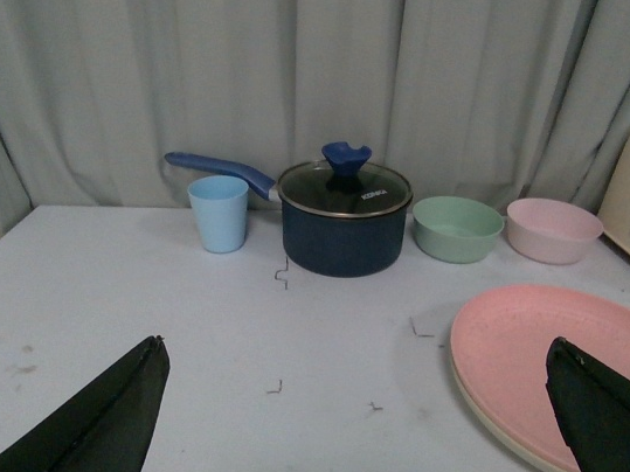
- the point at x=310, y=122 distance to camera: 24.6 inches
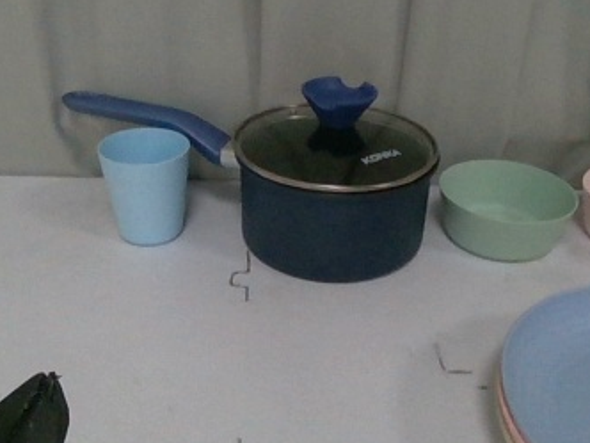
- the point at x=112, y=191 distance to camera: 23.4 inches
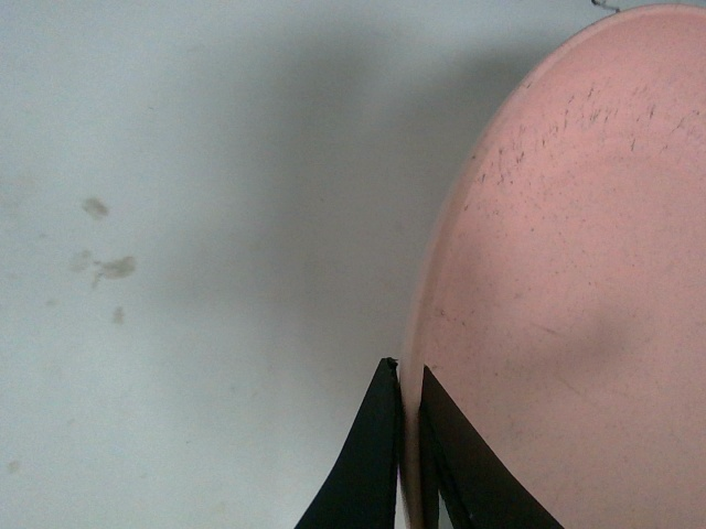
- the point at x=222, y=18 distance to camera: 8.9 inches
